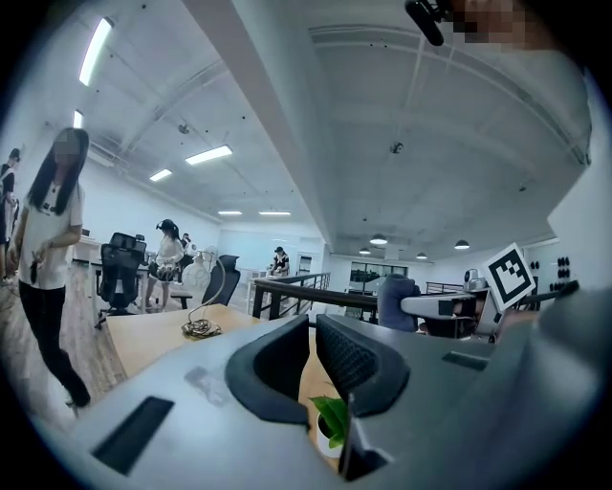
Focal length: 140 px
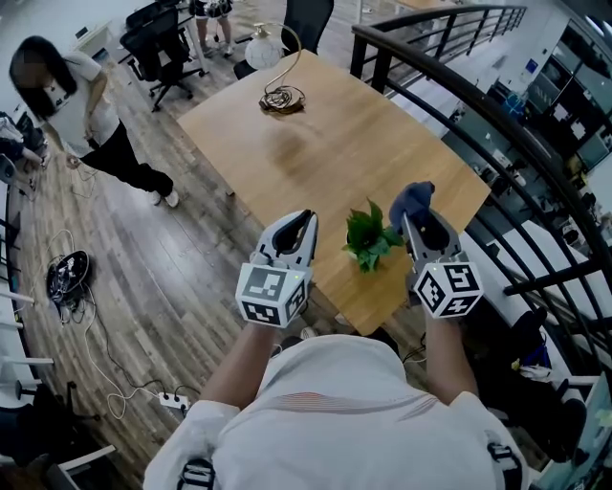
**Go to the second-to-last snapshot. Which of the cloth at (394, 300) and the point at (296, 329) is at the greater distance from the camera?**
The cloth at (394, 300)

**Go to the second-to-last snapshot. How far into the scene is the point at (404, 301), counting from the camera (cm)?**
18.0 centimeters

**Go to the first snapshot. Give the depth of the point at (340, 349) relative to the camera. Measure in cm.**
7.7 centimeters

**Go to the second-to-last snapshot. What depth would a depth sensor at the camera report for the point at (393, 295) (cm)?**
19.5 centimeters

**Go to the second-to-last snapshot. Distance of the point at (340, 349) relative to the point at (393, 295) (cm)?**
16.2 centimeters

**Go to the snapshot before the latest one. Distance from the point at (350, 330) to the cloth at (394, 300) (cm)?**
15.9 centimeters

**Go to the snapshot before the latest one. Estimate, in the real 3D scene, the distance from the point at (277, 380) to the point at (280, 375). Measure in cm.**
0.4 centimeters

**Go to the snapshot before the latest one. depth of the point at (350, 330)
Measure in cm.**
7.8 centimeters

